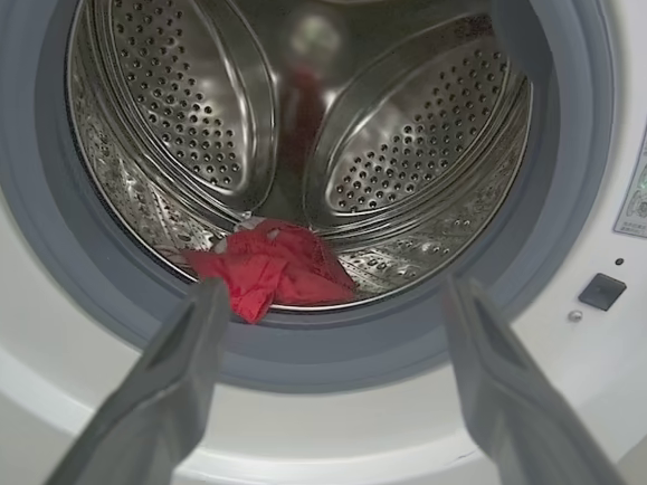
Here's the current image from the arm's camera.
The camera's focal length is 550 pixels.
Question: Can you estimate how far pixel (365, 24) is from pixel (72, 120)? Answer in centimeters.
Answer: 40.6 cm

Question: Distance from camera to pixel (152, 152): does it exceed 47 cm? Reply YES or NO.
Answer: YES

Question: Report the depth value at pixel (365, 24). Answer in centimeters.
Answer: 66.9 cm

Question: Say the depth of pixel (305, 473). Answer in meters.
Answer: 0.417 m

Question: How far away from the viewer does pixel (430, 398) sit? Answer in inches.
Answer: 15.5 in

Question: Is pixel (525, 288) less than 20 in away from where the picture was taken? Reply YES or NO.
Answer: YES

